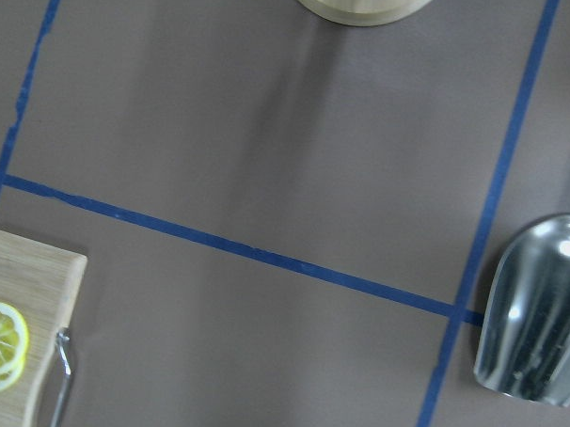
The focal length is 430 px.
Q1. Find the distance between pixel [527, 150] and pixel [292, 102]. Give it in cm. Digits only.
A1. 19.0

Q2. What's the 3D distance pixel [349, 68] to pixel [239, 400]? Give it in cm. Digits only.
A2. 28.6

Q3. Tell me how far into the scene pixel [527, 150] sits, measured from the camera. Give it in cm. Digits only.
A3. 34.4

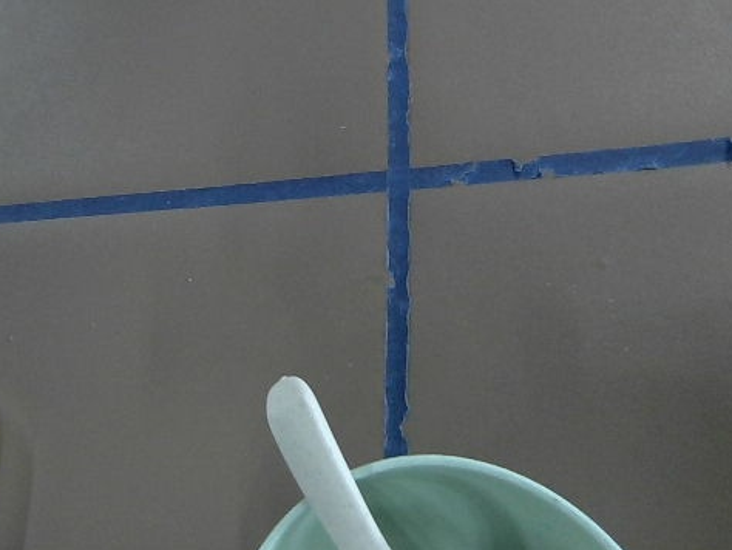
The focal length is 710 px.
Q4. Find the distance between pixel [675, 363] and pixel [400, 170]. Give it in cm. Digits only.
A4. 13.1

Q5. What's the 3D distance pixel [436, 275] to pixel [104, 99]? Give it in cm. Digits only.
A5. 20.5

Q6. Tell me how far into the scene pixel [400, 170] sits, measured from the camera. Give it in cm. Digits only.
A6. 31.1

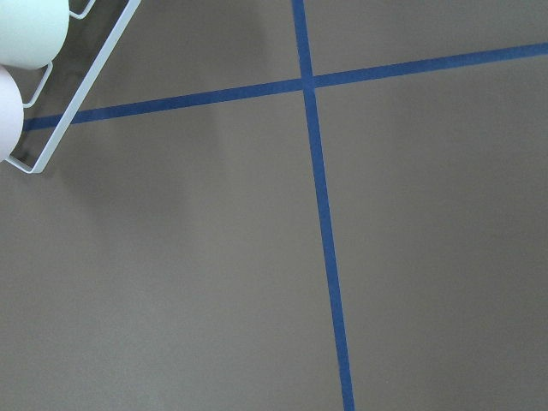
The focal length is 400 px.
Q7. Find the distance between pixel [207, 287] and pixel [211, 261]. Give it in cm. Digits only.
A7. 2.4

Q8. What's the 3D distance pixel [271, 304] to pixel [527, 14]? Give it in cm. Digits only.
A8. 32.9

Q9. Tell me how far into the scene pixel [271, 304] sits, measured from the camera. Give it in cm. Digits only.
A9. 36.0

